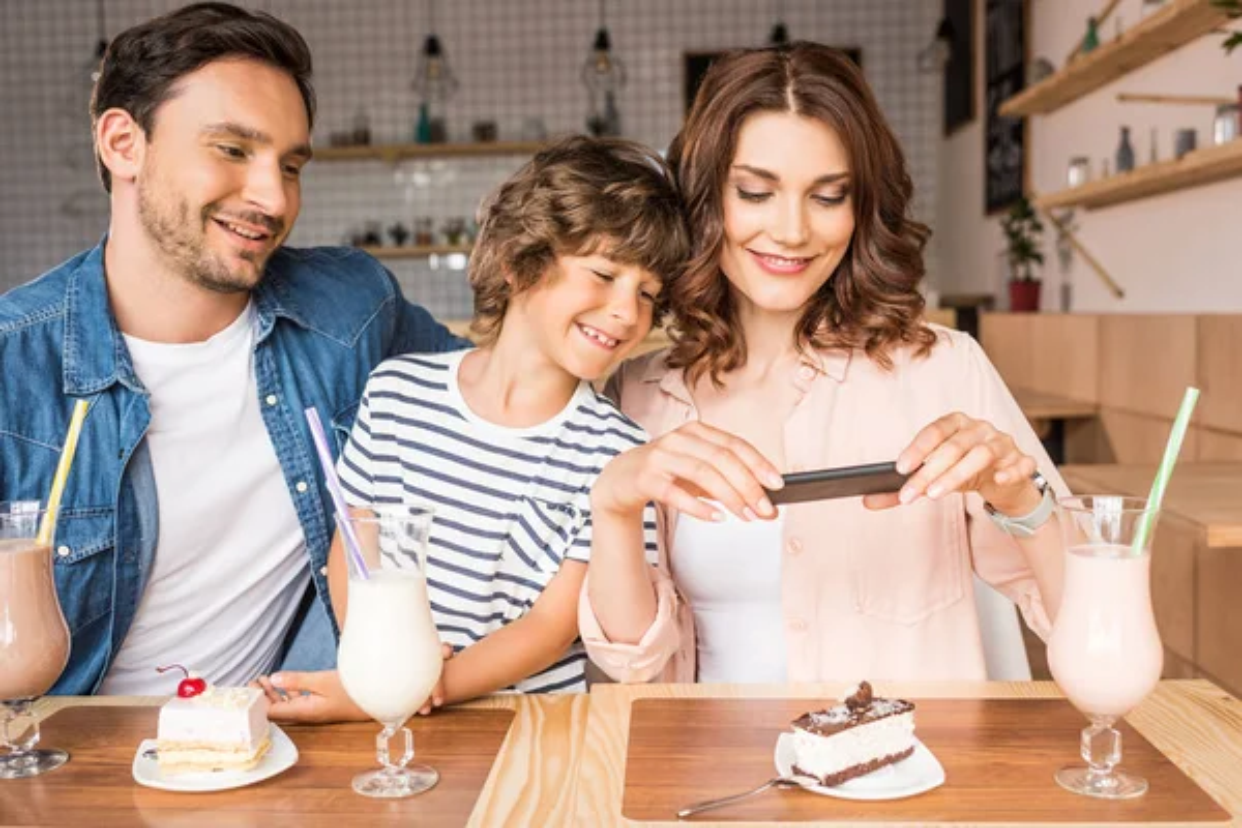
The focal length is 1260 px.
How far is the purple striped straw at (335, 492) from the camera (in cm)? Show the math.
Endpoints: (308, 407), (362, 578)
Physical size ≈ 18.1 cm
Size in pixels = √((362 − 308)² + (578 − 407)²) = 179 px
Distance from the camera = focal length × physical size ÷ size in pixels = 1260 × 18.1 ÷ 179 = 127.4 cm
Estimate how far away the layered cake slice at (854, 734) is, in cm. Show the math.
Endpoints: (794, 755), (914, 708)
Physical size ≈ 12.6 cm
Size in pixels = √((914 − 794)² + (755 − 708)²) = 129 px
Distance from the camera = focal length × physical size ÷ size in pixels = 1260 × 12.6 ÷ 129 = 123.1 cm
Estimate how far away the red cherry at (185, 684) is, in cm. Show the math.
Endpoints: (156, 668), (207, 690)
Physical size ≈ 5.8 cm
Size in pixels = √((207 − 156)² + (690 − 668)²) = 56 px
Distance from the camera = focal length × physical size ÷ size in pixels = 1260 × 5.8 ÷ 56 = 130.5 cm
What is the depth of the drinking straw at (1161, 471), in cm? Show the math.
Endpoints: (1194, 386), (1136, 554)
Physical size ≈ 17.0 cm
Size in pixels = √((1194 − 1136)² + (554 − 386)²) = 178 px
Distance from the camera = focal length × physical size ÷ size in pixels = 1260 × 17.0 ÷ 178 = 120.3 cm
